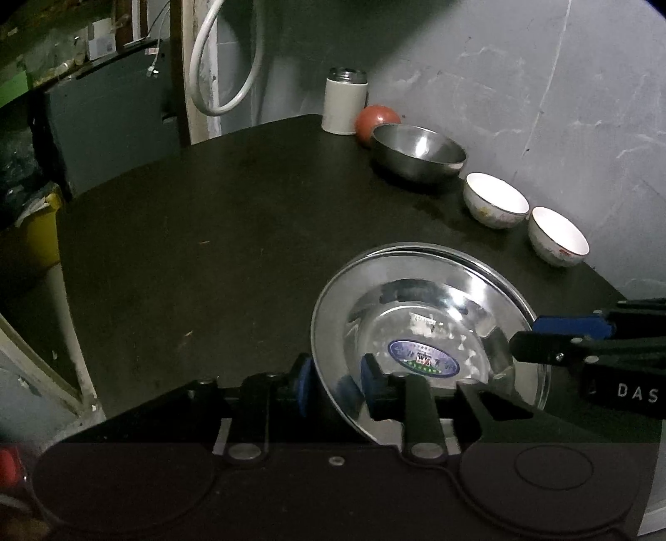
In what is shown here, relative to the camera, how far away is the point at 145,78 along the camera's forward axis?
0.644 meters

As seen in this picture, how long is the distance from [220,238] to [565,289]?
36.7cm

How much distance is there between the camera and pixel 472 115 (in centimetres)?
35.1

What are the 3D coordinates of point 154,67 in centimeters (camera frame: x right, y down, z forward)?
(-53.8, -64.6, 62.5)

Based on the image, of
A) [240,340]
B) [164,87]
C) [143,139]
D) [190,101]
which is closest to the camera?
[240,340]

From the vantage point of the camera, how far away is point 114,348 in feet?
0.613

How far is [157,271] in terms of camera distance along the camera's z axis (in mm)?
240

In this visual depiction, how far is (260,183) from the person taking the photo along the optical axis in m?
0.342

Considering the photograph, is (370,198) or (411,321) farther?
(370,198)

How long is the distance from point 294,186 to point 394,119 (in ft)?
0.650

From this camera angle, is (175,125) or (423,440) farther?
(175,125)

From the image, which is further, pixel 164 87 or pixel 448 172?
pixel 164 87

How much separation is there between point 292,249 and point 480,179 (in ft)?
0.833

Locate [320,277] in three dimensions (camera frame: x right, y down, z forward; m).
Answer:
(-0.013, -0.007, 0.254)

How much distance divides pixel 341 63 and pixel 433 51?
0.590ft

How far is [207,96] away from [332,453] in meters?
0.768

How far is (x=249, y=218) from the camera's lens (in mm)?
297

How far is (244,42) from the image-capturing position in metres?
0.516

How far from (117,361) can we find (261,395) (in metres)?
0.170

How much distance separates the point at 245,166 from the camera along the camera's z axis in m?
0.366

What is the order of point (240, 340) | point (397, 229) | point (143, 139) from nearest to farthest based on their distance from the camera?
point (240, 340) → point (397, 229) → point (143, 139)

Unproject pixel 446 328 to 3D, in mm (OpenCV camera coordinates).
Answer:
(79, 31, 217)

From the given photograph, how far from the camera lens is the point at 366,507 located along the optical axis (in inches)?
1.70
